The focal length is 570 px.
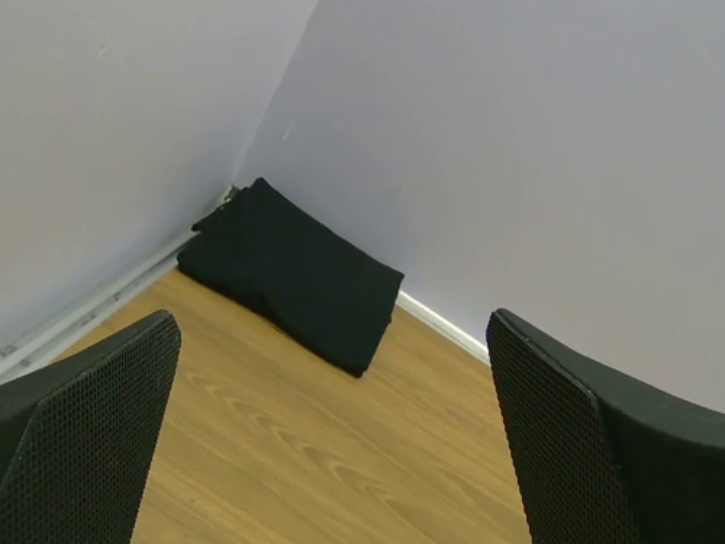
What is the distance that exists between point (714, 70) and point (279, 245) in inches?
20.95

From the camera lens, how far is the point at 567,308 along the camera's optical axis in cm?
78.1

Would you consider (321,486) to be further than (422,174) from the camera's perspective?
No

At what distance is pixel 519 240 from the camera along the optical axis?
758mm

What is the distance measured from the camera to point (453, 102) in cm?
70.4

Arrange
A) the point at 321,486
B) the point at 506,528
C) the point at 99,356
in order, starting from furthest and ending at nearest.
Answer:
the point at 506,528 → the point at 321,486 → the point at 99,356

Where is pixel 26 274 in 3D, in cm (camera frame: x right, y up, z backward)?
(-26.3, -0.2, -43.7)

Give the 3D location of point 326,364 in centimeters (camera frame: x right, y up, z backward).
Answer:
(-4.0, -10.3, -63.4)

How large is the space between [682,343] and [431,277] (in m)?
0.34

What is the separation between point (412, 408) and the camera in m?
0.65

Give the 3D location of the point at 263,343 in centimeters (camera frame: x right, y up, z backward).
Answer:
(-10.6, -7.5, -60.5)

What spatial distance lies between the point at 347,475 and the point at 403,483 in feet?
0.21

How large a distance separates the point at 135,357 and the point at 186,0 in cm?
38.6

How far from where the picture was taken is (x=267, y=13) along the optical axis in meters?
0.58

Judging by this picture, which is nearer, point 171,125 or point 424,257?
point 171,125

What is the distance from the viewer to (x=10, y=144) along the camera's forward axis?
1.103 ft

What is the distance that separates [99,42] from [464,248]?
0.54m

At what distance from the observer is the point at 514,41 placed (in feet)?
2.15

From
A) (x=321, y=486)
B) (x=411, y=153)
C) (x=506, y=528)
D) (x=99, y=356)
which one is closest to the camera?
(x=99, y=356)

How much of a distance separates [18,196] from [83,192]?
7.6 cm

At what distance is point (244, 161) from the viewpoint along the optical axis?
0.81 m

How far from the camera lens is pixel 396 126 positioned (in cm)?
73.7

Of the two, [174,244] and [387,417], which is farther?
[174,244]
